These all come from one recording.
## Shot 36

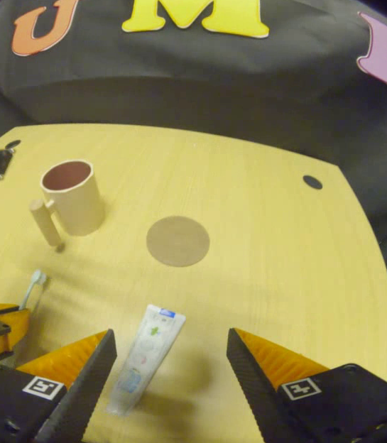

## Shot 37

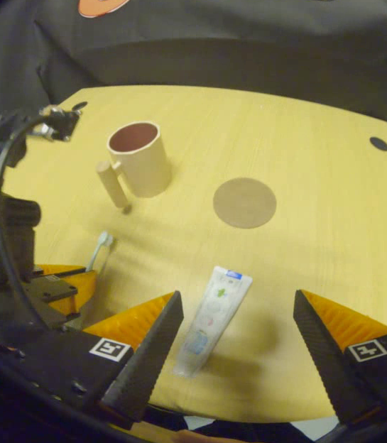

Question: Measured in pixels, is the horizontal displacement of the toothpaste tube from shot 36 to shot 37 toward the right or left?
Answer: Right

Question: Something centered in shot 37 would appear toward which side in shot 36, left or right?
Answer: Left

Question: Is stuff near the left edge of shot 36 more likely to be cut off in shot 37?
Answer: No

